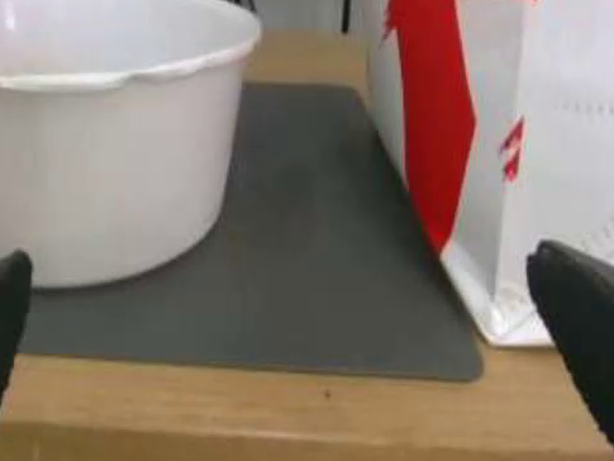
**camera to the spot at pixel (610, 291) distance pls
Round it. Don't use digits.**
Eleven centimetres.

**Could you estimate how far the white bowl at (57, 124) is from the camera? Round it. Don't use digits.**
Twenty-seven centimetres.

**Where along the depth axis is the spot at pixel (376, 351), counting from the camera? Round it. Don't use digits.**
Thirty-one centimetres.

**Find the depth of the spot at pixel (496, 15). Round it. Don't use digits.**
Thirty centimetres.

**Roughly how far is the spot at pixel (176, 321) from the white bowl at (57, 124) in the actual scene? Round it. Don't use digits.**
Nine centimetres.

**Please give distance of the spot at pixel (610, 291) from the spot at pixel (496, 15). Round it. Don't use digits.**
Twenty-one centimetres.

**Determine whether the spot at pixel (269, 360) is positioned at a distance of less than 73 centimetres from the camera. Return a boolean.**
True

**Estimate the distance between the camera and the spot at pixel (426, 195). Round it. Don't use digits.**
Thirty-six centimetres.

